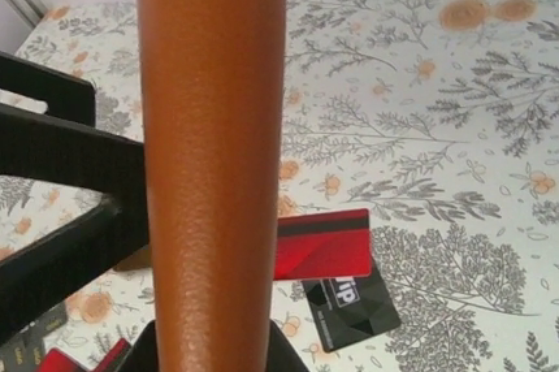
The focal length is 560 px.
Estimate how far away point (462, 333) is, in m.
0.34
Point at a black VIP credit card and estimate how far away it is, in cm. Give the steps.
Location: (352, 307)
Opposite edges: (314, 318), (388, 293)
Size in pixels = sqrt((388 - 314)^2 + (318 - 293)^2) = 78 px
True size ≈ 5.3 cm
Depth = focal length * true size / size in pixels = 560 * 5.3 / 78 = 38.1 cm
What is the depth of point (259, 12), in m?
0.06
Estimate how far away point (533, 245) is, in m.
0.35
